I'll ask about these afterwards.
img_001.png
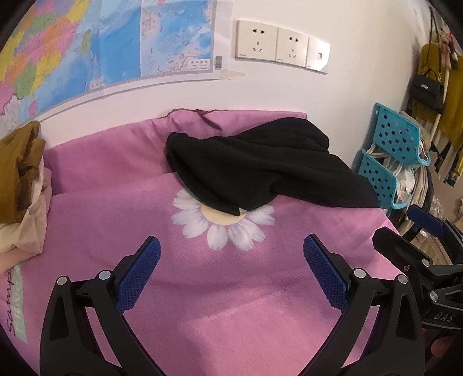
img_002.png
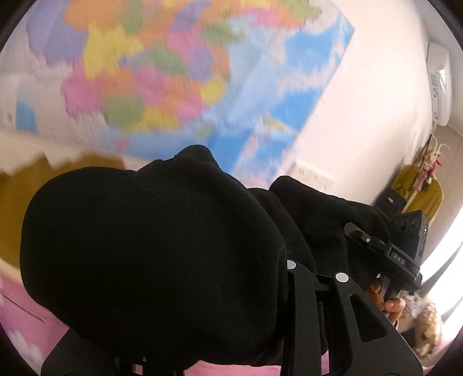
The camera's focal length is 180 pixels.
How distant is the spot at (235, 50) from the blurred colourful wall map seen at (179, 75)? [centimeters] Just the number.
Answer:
12.6
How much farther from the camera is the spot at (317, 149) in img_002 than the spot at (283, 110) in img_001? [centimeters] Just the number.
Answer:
13.0
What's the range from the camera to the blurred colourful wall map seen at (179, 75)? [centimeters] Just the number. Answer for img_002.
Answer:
28.7
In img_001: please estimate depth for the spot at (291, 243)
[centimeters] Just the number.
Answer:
20.4
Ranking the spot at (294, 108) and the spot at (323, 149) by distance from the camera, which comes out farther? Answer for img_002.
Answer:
spot at (323, 149)
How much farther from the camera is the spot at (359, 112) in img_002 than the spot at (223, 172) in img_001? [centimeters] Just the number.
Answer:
23.0
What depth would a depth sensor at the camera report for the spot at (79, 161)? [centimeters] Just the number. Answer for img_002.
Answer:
29.5
